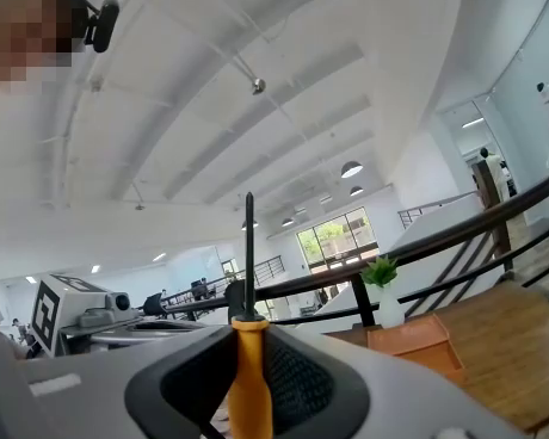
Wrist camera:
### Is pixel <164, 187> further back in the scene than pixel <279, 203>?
No

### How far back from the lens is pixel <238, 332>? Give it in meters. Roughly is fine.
I'd estimate 0.1 m.

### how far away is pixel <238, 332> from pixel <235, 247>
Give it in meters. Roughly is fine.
roughly 6.3 m

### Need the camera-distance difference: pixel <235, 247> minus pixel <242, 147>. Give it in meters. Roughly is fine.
2.1 m more distance.

